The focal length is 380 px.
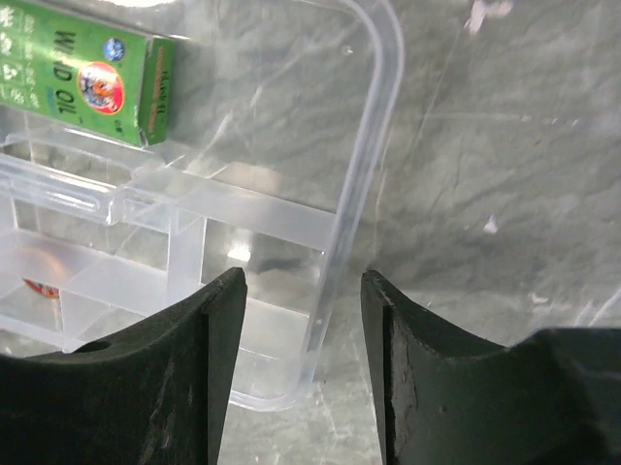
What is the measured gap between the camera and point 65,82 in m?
0.116

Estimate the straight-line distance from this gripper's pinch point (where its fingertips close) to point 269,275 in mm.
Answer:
20

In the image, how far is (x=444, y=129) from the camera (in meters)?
0.123

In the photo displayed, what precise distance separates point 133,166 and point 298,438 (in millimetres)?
158

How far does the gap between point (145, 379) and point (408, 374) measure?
0.048 metres

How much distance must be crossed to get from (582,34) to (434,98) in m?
0.042

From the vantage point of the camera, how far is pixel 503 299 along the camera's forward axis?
5.71 inches

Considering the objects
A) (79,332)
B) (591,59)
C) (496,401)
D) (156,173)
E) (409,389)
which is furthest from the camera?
(79,332)

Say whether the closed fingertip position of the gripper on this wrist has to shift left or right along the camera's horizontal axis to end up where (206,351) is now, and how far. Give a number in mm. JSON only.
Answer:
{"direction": "left", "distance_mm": 25}

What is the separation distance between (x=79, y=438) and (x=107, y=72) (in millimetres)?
102

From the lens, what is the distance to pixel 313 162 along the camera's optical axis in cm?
13.6

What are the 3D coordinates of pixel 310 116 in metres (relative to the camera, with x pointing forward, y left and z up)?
(0.129, 0.003, 0.038)

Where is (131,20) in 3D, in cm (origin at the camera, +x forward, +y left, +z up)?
(12.7, 6.2, 7.0)

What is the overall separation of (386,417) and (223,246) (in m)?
0.094

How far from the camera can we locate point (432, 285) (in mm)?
148

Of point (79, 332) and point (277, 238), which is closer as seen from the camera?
point (277, 238)

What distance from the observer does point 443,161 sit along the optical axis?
128 millimetres

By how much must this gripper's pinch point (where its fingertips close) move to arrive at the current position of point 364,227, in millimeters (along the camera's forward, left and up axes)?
(-7, -20, 18)

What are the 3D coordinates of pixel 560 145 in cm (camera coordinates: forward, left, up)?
(11.9, -7.6, 2.6)

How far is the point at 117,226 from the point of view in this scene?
0.536 feet

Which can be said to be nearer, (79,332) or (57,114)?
(57,114)

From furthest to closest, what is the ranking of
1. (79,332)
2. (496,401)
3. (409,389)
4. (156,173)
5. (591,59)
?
(79,332) > (156,173) > (591,59) > (409,389) > (496,401)

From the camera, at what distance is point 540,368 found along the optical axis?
3.5 cm

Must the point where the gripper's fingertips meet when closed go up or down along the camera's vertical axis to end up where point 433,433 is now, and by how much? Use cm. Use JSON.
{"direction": "down", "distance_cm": 1.8}

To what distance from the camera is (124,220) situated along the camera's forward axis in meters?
0.161

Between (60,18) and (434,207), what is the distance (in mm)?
130

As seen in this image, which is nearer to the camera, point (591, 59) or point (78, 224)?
point (591, 59)
